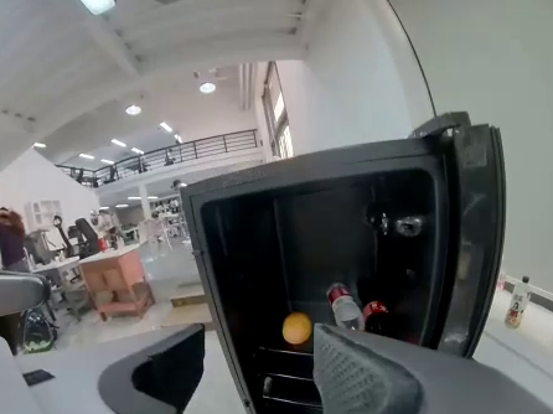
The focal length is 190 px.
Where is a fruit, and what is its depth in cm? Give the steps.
Location: (296, 329)
Opposite edges: (297, 312), (297, 345)
Size in the image = 345 - 312 = 33 px
Actual size: about 7.3 cm
Depth = focal length * actual size / size in the image = 190 * 7.3 / 33 = 42.0 cm
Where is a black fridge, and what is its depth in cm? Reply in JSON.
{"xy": [218, 286], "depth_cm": 33.7}
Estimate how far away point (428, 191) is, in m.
0.181
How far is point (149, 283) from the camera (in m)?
2.381
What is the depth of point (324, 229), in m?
0.536
